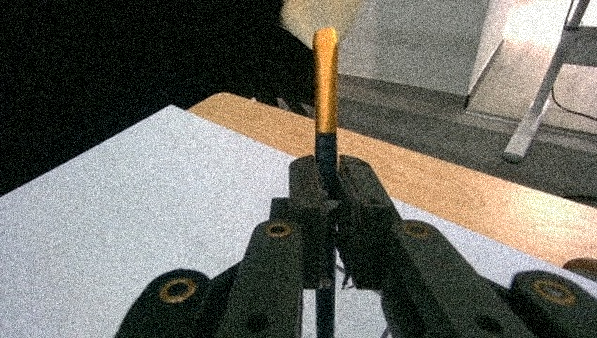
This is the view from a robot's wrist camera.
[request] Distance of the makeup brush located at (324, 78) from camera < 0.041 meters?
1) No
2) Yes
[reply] 1) No
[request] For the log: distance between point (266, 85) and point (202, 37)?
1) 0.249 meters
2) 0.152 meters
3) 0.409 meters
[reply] 3) 0.409 meters
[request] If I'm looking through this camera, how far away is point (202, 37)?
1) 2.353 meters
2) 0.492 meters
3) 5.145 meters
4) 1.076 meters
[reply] 4) 1.076 meters
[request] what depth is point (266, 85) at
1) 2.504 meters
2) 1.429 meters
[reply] 2) 1.429 meters
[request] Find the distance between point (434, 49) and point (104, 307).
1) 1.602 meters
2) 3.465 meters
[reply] 1) 1.602 meters
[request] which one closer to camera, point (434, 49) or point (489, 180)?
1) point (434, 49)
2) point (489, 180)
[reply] 2) point (489, 180)
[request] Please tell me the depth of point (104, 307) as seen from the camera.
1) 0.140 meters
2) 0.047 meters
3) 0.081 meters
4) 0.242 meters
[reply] 4) 0.242 meters
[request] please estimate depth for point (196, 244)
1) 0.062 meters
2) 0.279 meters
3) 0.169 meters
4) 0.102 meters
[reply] 2) 0.279 meters
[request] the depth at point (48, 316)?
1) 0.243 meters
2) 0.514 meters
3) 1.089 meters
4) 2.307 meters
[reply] 1) 0.243 meters
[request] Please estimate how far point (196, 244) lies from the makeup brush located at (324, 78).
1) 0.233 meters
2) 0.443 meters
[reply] 1) 0.233 meters
